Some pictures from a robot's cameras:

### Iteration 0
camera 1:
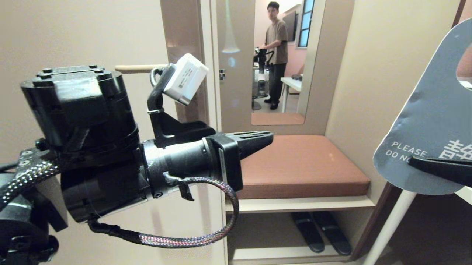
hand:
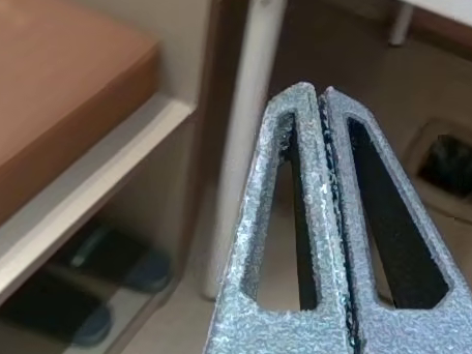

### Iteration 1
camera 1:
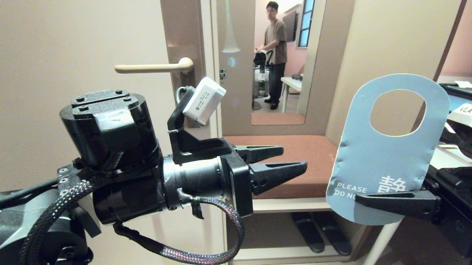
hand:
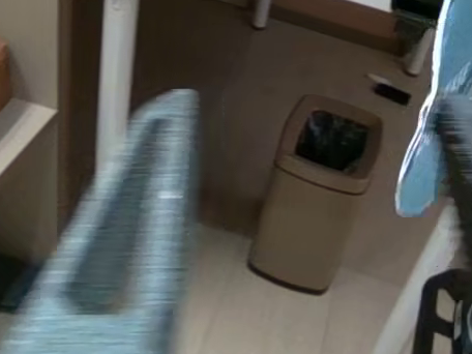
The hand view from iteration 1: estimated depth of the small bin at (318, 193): 108 centimetres
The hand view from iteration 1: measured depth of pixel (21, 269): 104 centimetres
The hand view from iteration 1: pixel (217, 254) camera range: 125 centimetres
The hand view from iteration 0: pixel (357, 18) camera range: 188 centimetres
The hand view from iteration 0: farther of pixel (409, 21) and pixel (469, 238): pixel (409, 21)
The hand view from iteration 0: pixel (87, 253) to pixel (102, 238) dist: 4 centimetres
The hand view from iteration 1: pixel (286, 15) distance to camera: 189 centimetres
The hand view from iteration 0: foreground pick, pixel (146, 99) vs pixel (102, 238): pixel (146, 99)
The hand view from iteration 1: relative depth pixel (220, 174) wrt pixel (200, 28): -38 centimetres
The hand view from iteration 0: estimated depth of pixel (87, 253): 108 centimetres
